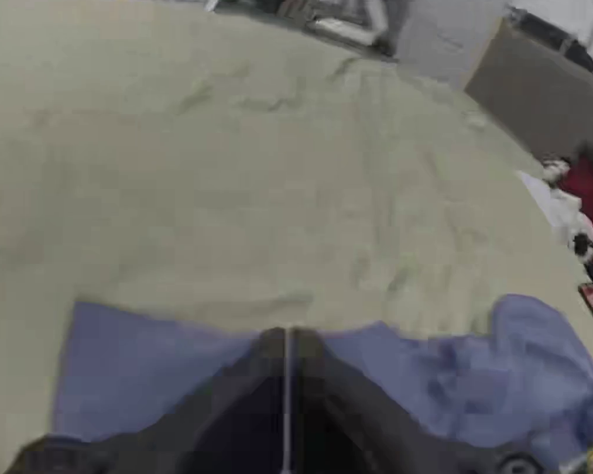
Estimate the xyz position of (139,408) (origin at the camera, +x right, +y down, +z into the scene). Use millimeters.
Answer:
(-88, 101, 163)

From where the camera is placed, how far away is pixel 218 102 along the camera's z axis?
418 millimetres

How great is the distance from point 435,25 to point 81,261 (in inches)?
136.45

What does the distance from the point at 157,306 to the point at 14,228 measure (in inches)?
5.08

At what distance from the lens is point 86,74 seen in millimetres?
357

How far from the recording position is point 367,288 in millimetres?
292

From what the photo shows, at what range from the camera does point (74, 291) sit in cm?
18.9

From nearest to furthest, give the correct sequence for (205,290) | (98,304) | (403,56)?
(98,304), (205,290), (403,56)

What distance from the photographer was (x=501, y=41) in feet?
3.19

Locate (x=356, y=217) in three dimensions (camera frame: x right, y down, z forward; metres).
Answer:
(0.064, -0.020, 0.354)

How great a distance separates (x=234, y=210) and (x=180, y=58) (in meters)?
0.36

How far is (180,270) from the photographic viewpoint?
0.769ft

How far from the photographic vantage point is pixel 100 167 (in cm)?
26.6

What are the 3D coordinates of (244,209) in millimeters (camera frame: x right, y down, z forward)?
(-48, -25, 302)

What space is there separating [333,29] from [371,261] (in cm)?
241.8

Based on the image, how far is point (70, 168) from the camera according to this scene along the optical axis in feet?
0.82

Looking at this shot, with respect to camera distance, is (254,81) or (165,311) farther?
(254,81)

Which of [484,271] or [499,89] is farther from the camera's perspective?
[499,89]

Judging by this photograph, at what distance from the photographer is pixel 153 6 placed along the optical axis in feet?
2.14

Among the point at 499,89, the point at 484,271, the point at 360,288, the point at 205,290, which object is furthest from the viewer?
the point at 499,89

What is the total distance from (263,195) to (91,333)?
20.2 cm

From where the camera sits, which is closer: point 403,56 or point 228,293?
point 228,293

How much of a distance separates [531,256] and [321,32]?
2.35 m
